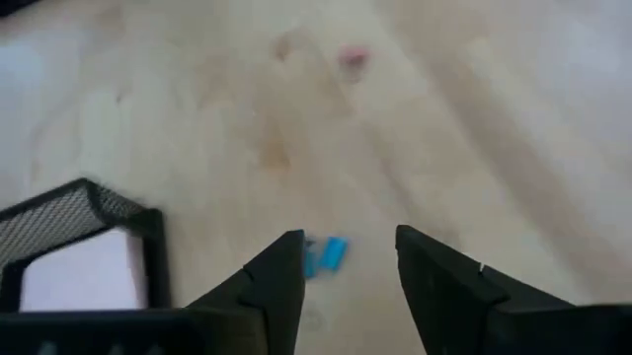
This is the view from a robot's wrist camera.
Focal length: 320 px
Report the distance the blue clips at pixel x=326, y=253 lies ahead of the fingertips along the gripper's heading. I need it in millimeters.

About 41 millimeters

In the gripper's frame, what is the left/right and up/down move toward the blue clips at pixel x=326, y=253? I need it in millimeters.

6 millimeters left; 33 millimeters down

